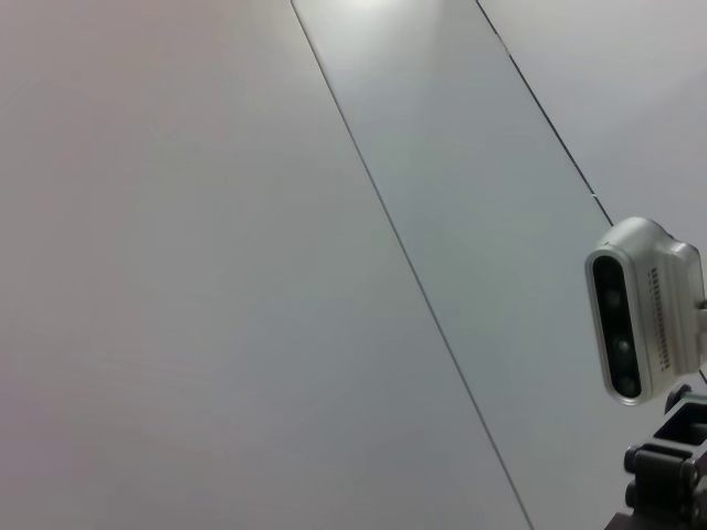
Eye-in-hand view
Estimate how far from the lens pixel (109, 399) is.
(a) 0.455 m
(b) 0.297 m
a
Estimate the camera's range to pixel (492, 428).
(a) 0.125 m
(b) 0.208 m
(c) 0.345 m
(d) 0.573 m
d
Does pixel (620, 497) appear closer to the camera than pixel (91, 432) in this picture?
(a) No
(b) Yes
a
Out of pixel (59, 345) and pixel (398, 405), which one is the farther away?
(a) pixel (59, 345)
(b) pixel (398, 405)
b
